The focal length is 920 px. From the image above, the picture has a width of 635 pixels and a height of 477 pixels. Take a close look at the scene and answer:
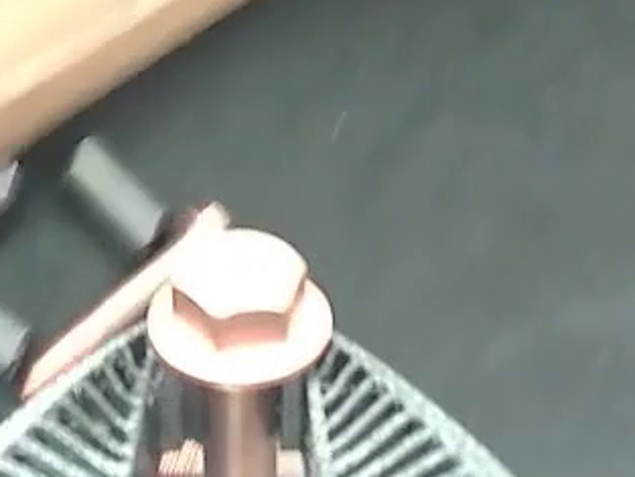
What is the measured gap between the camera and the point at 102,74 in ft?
0.908

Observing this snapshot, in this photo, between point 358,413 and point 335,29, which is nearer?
point 358,413

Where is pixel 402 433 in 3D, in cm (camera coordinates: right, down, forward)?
(0.9, 2.1, 10.1)

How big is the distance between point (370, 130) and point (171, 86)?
6.8 centimetres

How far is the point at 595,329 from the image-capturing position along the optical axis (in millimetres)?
306

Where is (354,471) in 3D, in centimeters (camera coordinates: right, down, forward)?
(0.4, 2.4, 9.7)

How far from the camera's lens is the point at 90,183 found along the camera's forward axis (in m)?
0.274

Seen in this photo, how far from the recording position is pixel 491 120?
32.1 cm

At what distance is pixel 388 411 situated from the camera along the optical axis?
0.104 meters

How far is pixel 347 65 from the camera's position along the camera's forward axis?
31.4cm

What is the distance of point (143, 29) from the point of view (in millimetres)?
272

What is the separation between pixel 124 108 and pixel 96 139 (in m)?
0.014

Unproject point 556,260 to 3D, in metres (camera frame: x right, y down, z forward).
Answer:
(0.080, 0.007, 0.311)

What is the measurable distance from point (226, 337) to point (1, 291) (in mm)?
174

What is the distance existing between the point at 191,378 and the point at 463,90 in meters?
0.234

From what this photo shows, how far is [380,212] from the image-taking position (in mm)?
300

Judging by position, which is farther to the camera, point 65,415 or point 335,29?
point 335,29

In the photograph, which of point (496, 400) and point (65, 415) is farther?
point (496, 400)

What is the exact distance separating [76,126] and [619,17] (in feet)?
0.676

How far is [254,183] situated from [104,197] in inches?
1.88

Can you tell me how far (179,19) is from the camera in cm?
28.5
